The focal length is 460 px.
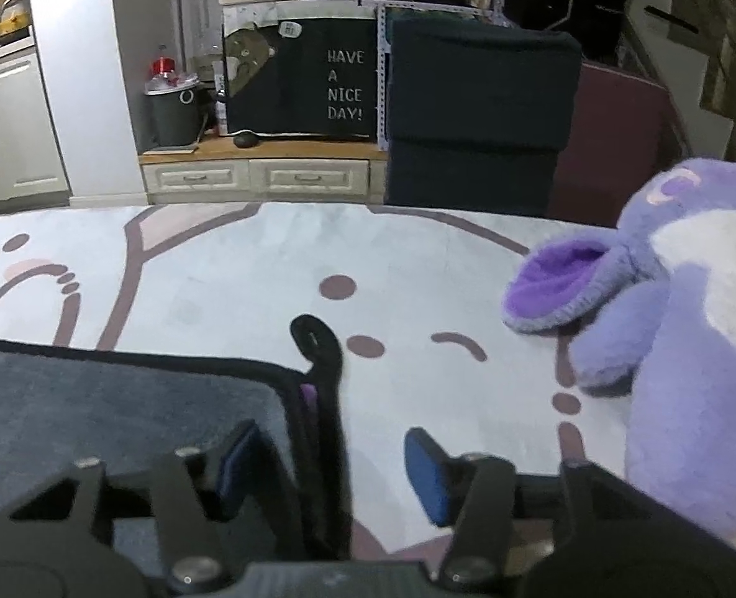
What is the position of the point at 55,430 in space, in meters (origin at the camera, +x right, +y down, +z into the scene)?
(-0.130, 0.053, 0.155)

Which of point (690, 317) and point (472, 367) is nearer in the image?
point (690, 317)

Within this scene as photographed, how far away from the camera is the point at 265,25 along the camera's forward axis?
1533 millimetres

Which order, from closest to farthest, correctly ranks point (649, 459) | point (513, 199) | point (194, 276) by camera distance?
1. point (649, 459)
2. point (194, 276)
3. point (513, 199)

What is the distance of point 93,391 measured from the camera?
0.568 ft

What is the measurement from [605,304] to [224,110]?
1950 mm

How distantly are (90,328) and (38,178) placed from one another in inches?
90.87

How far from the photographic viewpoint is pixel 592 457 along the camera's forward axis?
0.545 ft

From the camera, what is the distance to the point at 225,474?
9.2 cm

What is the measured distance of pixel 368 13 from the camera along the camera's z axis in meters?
1.47

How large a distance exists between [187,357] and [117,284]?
0.09m

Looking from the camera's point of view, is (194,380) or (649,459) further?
(194,380)

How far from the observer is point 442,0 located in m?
1.60

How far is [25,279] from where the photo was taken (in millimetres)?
248

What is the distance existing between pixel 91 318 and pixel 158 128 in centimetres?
188.6

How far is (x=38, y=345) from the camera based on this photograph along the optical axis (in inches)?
7.60

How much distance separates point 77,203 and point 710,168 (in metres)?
2.38

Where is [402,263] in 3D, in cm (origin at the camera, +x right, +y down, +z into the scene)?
(2.0, -2.0, 26.5)

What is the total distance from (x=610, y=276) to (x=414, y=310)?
4.07 inches

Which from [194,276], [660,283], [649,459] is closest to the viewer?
[649,459]

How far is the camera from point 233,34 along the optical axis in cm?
155.8

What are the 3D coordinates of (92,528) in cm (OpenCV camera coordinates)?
(-4.6, 3.8, 6.0)

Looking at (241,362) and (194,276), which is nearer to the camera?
(241,362)
